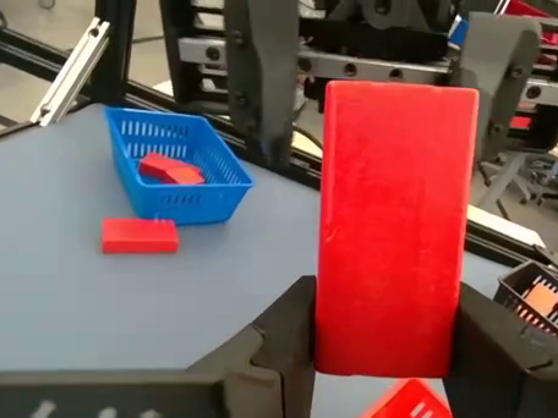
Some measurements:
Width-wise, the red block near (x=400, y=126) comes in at 2.8 cm.
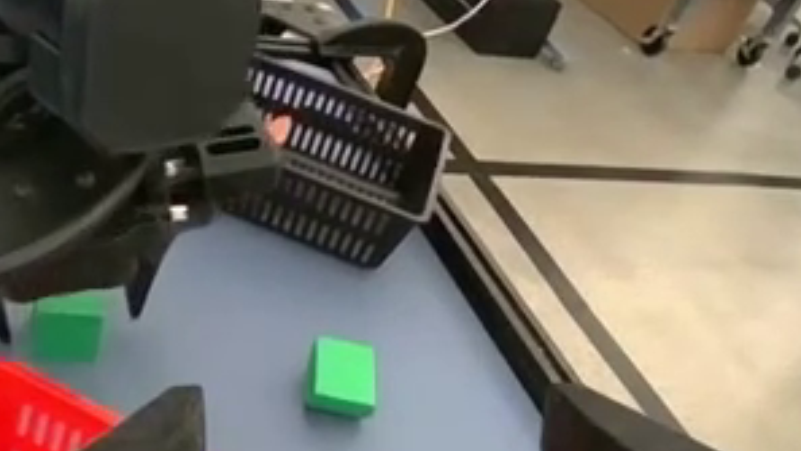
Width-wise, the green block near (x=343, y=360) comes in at 3.1 cm.
